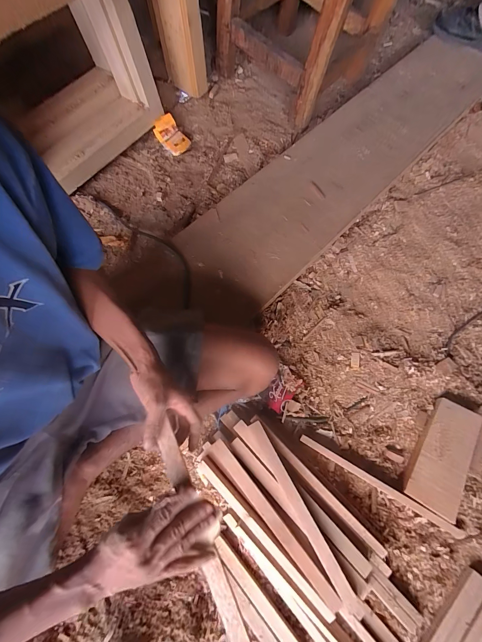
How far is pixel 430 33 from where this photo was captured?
3.307 feet

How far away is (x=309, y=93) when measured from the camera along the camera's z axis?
774 mm

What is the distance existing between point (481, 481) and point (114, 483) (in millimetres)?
750

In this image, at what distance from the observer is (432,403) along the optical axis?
66.3 cm

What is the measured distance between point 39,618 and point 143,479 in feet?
0.933

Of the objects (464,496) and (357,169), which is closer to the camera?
(464,496)

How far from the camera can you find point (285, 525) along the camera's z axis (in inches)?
21.26

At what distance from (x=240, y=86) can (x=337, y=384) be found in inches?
37.00

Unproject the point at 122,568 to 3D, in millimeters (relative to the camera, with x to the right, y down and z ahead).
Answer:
(-139, 289, 341)

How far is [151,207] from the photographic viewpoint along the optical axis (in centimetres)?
77.3

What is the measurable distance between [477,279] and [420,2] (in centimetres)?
119.2

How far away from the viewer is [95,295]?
405 mm

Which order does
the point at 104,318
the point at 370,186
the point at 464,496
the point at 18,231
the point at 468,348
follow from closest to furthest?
the point at 18,231 < the point at 104,318 < the point at 464,496 < the point at 468,348 < the point at 370,186

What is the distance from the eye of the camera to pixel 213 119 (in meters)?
0.878

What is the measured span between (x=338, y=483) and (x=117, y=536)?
17.60 inches

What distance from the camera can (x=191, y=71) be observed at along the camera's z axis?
81.9cm

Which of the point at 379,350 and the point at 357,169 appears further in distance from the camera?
the point at 357,169

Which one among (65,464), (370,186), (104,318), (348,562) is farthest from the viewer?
(370,186)

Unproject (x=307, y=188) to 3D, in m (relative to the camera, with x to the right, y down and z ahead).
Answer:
(0.176, -0.351, 0.776)

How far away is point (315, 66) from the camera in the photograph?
716 mm

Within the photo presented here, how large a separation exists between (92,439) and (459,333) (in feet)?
2.762

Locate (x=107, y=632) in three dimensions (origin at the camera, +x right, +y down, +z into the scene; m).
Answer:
(-0.237, 0.556, 0.521)

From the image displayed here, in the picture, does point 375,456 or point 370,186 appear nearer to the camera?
point 375,456
